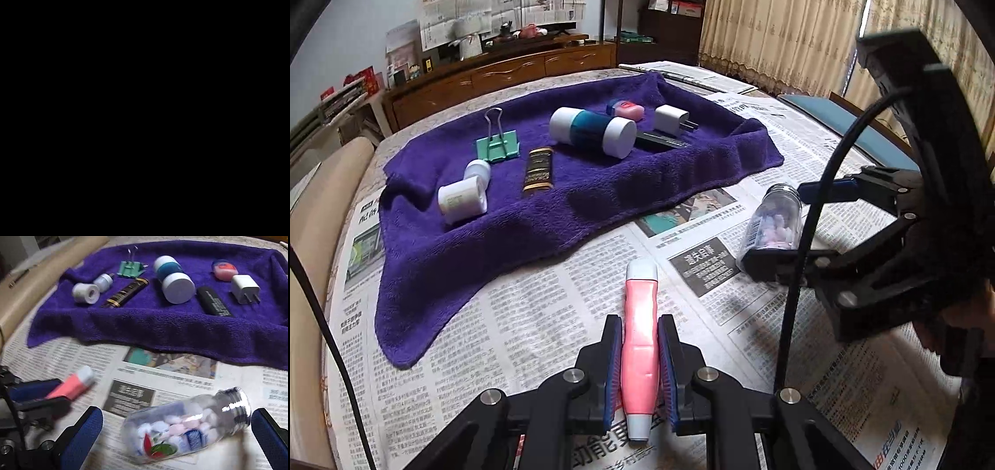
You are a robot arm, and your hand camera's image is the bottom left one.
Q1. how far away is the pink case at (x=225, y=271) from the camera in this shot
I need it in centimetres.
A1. Close to 20.2 centimetres.

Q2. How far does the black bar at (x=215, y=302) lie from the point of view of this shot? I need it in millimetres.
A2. 173 millimetres from the camera.

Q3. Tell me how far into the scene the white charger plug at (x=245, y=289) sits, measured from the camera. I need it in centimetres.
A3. Roughly 16.3 centimetres from the viewpoint.

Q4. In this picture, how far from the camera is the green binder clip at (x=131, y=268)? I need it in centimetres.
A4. It's about 26.1 centimetres away.

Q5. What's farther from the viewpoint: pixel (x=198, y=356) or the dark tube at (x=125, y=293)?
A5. The dark tube at (x=125, y=293), by depth.

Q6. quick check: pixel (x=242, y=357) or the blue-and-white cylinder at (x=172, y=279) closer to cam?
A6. Pixel (x=242, y=357) is the nearer one.

